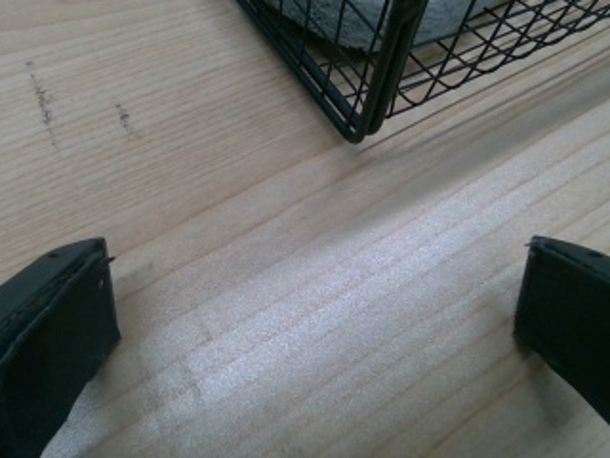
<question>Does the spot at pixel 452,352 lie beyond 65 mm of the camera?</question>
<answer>Yes</answer>
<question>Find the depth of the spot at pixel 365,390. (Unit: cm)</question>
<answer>Around 9.2 cm</answer>
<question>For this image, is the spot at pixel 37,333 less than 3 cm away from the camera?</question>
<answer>No</answer>
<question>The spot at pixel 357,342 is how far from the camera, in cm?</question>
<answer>Around 9.7 cm</answer>
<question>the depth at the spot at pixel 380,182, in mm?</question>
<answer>Around 117 mm</answer>
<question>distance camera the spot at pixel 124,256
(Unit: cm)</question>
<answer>Around 10.2 cm</answer>
